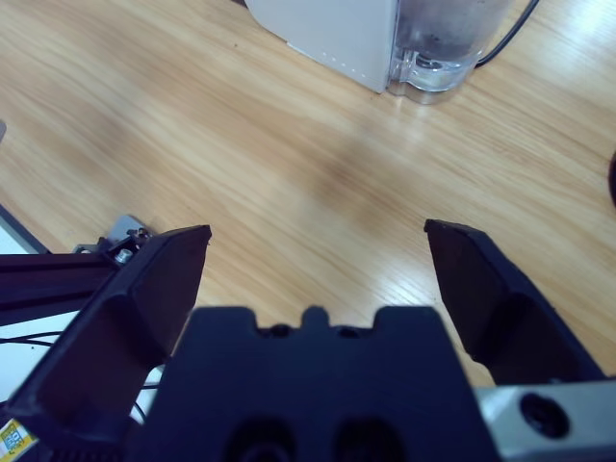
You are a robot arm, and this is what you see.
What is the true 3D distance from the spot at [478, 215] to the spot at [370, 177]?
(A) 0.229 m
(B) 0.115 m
(B) 0.115 m
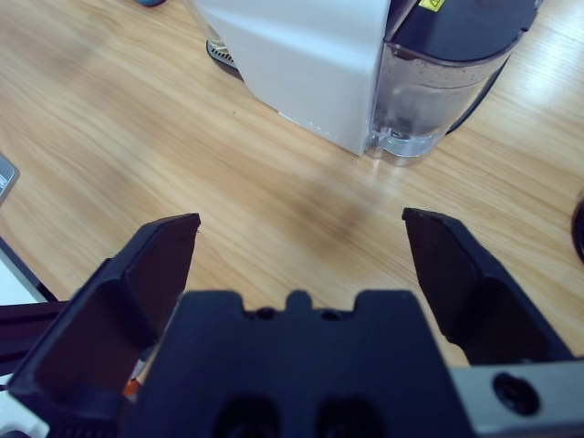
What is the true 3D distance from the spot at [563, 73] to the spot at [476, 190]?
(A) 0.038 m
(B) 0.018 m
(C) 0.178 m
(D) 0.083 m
(C) 0.178 m
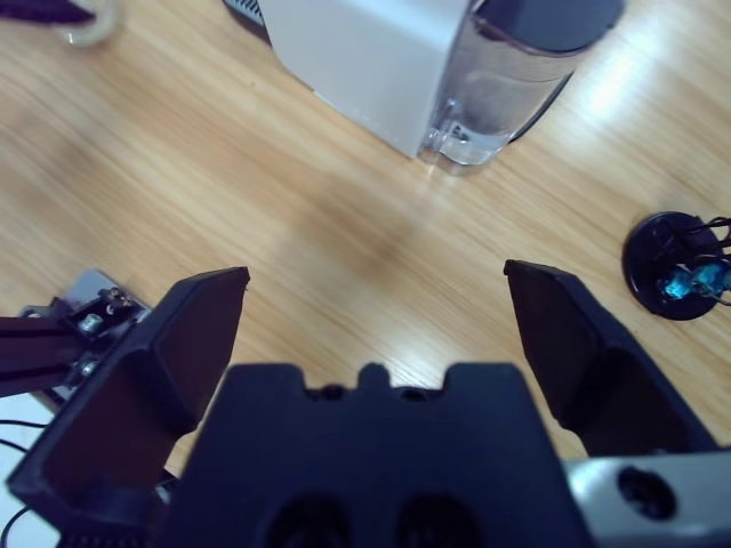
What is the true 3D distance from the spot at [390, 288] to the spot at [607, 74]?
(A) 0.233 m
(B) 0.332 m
(B) 0.332 m
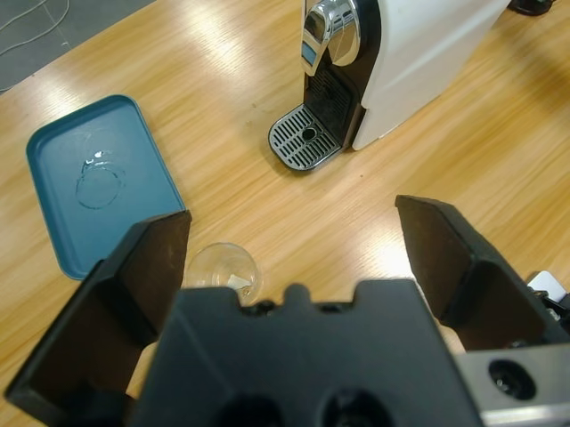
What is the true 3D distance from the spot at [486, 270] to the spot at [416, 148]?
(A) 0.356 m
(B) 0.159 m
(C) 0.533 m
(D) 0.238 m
(A) 0.356 m
